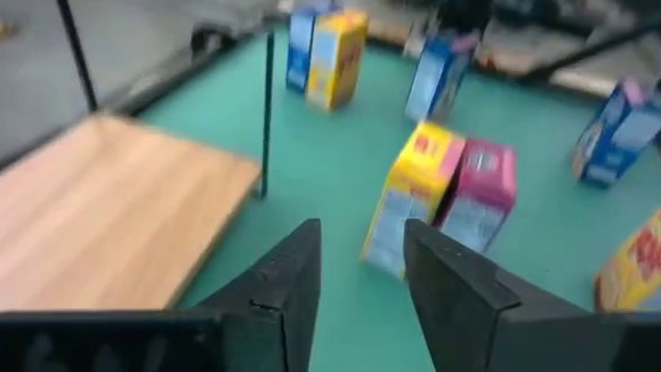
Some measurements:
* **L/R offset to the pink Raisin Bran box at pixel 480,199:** 9.9cm to the right
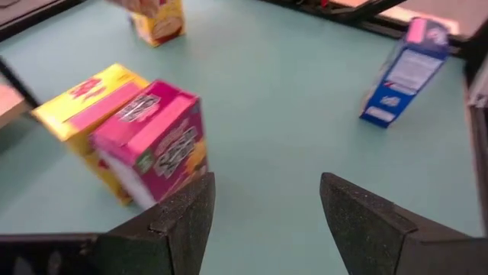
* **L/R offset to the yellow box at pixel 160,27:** 15.4cm to the left
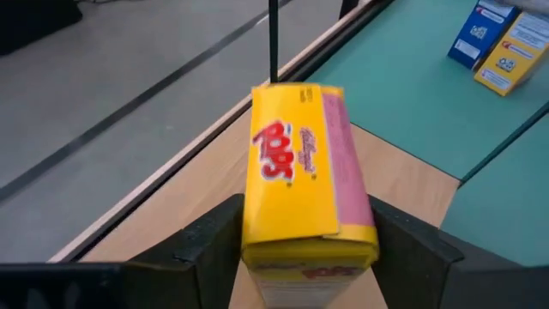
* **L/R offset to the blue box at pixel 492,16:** 24.4cm to the right
